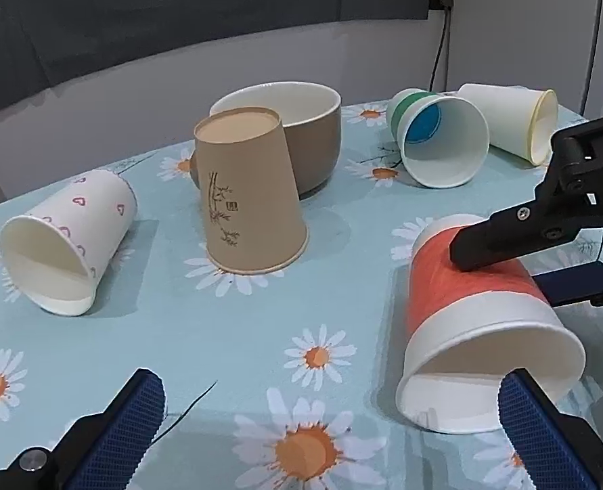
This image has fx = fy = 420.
Q: Depth-wise, how much farther is point (381, 32) than point (273, 229)?
(A) 69 cm
(B) 44 cm
A: A
Q: How much farther than point (544, 322) is point (431, 415) from the camera?
(A) 4 cm
(B) 2 cm
A: A
Q: How far does point (381, 32) sit from point (544, 322)?
(A) 99 cm
(B) 47 cm
(C) 11 cm
(D) 23 cm
A: A
Q: Please tell me the depth of point (549, 428) as seen from the camera.
(A) 8 cm
(B) 36 cm
(C) 77 cm
(D) 16 cm
A: A
Q: Say whether point (82, 213) sits closer to the lens than point (45, 386) does.
(A) Yes
(B) No
A: B
Q: Estimate the true distance between point (82, 213) and point (549, 428).
(A) 50 cm
(B) 35 cm
(C) 25 cm
A: C
Q: Please estimate how far point (45, 386) lies from point (273, 229).
(A) 133 cm
(B) 17 cm
(C) 33 cm
(D) 66 cm
A: B
